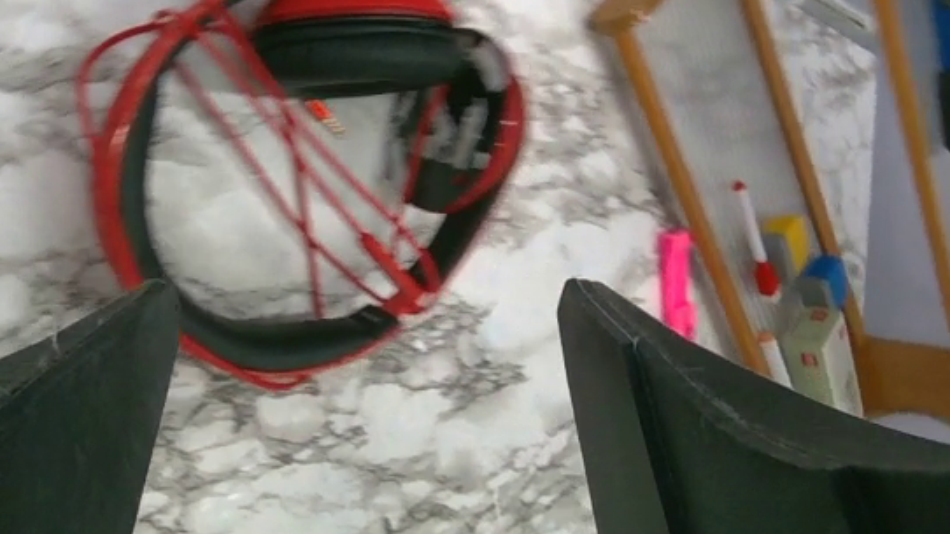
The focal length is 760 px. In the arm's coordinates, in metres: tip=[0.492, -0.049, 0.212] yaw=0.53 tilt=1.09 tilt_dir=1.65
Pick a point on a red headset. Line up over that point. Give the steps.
Red headset: at (354, 35)
Where the gripper would land: (73, 269)
Gap right in the picture ≈ 0.076 m
Gap up in the picture ≈ 0.089 m
Picture right, in the arm's axes = (cos(yaw), sin(yaw)) = (cos(0.53), sin(0.53)) = (0.863, 0.506)
Picture up, in the arm's axes = (-sin(yaw), cos(yaw)) = (-0.506, 0.863)
Move = gap right × picture right + gap up × picture up = 0.076 × (0.863, 0.506) + 0.089 × (-0.506, 0.863) = (0.021, 0.115) m
Goal = tip + move = (0.492, -0.049) + (0.021, 0.115) = (0.513, 0.066) m
Distance to move = √(0.021² + 0.115²) = 0.117 m
Lined up to begin with (within 0.02 m)? 0.117 ≥ 0.02, so no
